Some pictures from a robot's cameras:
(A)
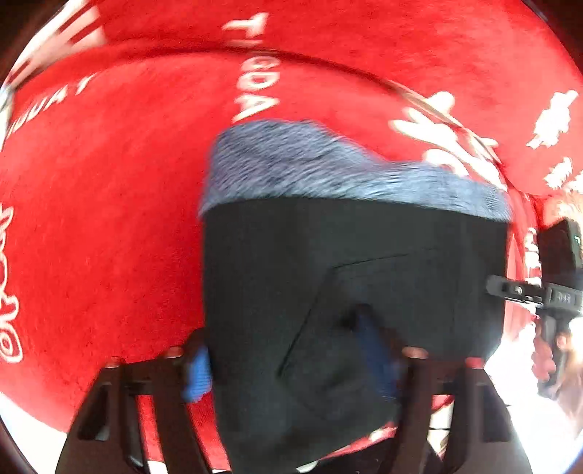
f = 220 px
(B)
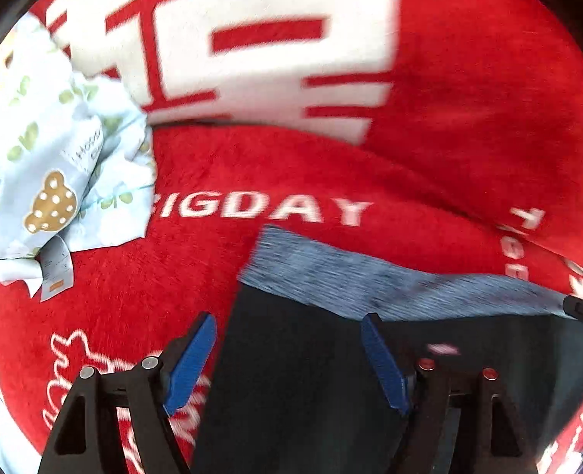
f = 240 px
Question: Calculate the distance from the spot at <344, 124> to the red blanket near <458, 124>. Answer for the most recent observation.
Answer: ~95 mm

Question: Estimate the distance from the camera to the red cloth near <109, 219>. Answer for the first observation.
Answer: ~118 mm

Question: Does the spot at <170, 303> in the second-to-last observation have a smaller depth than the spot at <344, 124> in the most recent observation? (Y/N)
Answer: Y

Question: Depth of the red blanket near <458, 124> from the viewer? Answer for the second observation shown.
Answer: ~134 mm

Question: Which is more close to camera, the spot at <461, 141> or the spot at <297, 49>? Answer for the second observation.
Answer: the spot at <297, 49>

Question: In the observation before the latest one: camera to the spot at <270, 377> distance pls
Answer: ~103 mm

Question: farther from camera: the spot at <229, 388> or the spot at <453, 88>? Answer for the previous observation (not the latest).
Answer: the spot at <453, 88>

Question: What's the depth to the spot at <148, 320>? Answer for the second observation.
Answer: ~132 mm

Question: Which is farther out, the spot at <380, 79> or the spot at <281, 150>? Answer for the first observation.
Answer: the spot at <380, 79>

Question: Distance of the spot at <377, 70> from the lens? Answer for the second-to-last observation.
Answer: ~161 mm

